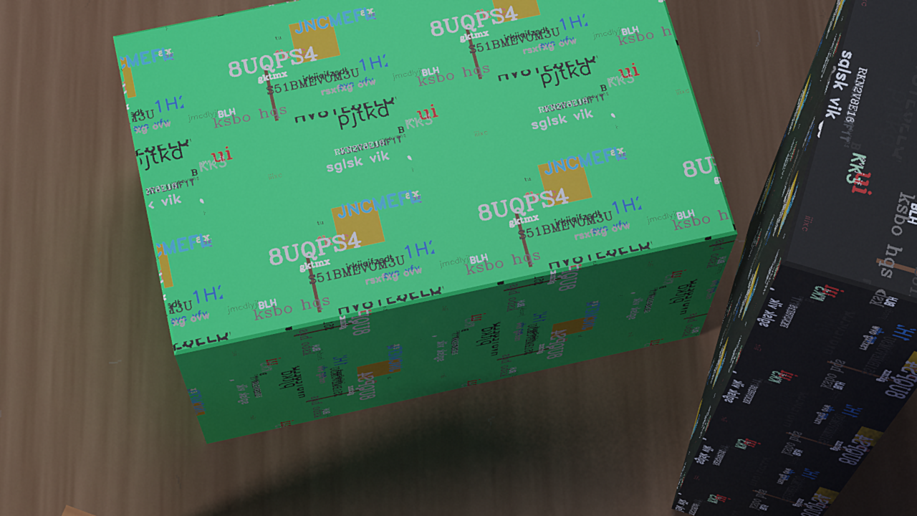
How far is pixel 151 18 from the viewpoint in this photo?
2.109 feet

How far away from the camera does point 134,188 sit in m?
0.620

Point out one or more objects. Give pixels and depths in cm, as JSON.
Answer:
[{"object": "box", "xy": [418, 196], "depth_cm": 53.1}]

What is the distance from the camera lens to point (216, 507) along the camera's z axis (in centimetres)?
58.3

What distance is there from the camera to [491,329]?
21.80 inches

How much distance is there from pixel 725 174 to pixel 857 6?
203 mm

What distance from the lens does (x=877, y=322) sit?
415 millimetres

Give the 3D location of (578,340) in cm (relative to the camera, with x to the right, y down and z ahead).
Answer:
(3.5, 2.4, 58.1)

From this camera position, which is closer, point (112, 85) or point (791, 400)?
point (791, 400)

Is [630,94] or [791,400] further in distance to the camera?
[630,94]

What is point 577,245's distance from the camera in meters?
0.526

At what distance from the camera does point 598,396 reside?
59.7 cm

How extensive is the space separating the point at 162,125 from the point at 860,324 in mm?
210

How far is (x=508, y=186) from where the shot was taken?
533 millimetres

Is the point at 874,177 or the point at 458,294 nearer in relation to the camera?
the point at 874,177

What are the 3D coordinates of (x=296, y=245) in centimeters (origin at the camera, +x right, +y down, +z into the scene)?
(-4.3, -0.3, 52.5)

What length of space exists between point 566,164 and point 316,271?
74 mm

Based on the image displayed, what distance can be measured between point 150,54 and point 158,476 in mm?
127
